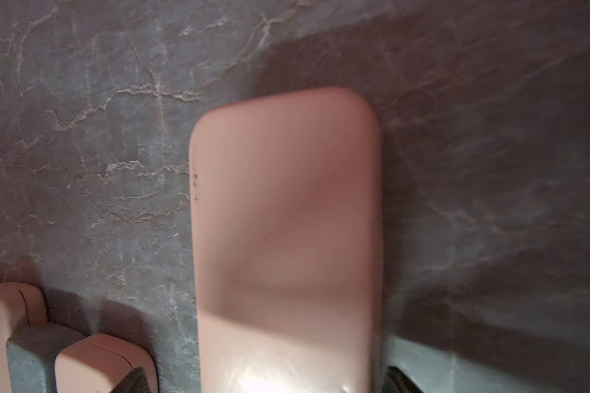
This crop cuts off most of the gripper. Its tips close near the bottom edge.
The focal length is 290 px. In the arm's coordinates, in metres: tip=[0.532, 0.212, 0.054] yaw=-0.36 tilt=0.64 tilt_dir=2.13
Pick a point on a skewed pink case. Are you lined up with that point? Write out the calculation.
Skewed pink case: at (284, 155)
Going straight down, the gripper lands at: (279, 372)
Error right in the picture ≈ 0.002 m
Error up in the picture ≈ 0.072 m
Picture right, in the arm's axes = (cos(yaw), sin(yaw)) = (cos(-0.36), sin(-0.36)) = (0.936, -0.352)
Picture up, in the arm's axes = (-sin(yaw), cos(yaw)) = (0.352, 0.936)
Move = error right × picture right + error up × picture up = 0.002 × (0.936, -0.352) + 0.072 × (0.352, 0.936) = (0.027, 0.067) m
New position = tip + move = (0.532, 0.212) + (0.027, 0.067) = (0.559, 0.279) m
Length of the move = √(0.027² + 0.067²) = 0.072 m
Lined up (within 0.02 m)? 0.072 ≥ 0.02, so no
